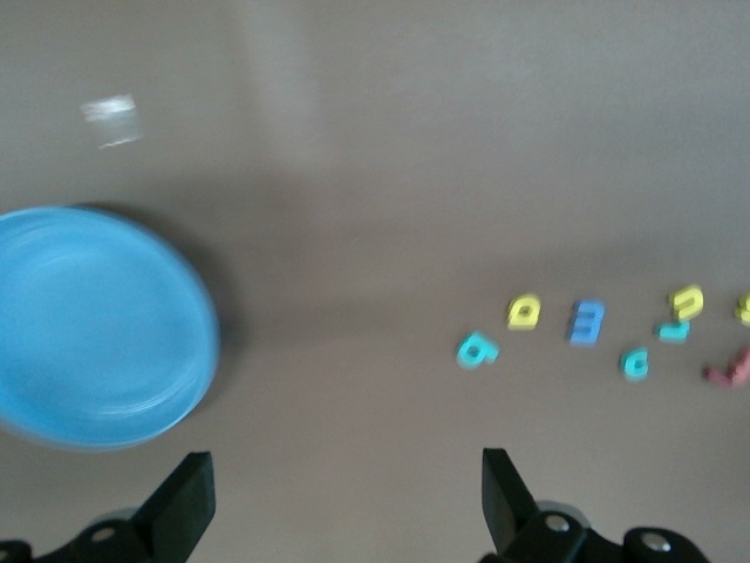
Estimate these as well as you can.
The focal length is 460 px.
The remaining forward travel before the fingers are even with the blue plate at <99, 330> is 7.9 inches.
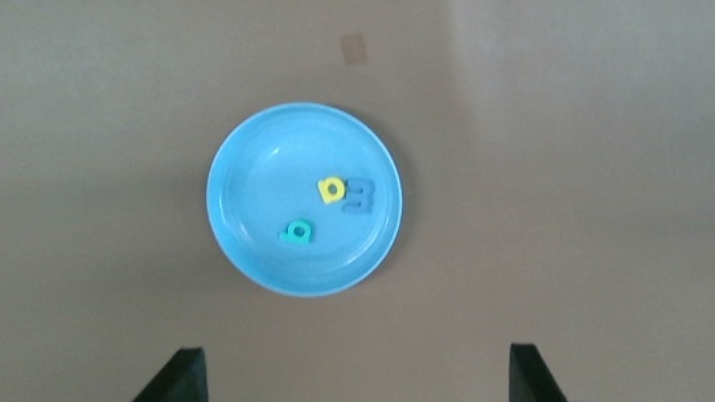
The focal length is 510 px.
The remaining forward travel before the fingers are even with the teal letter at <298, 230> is 14.7 inches.
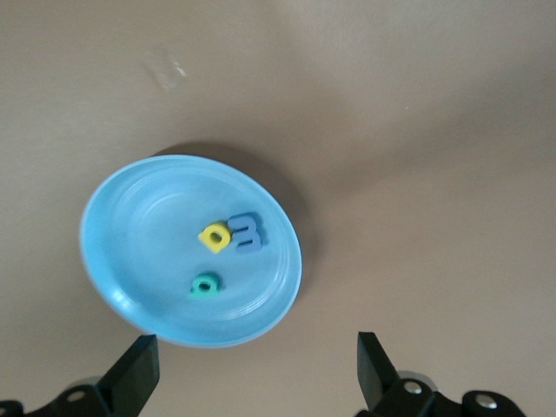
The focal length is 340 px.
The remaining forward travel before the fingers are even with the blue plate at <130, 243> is 6.1 inches.
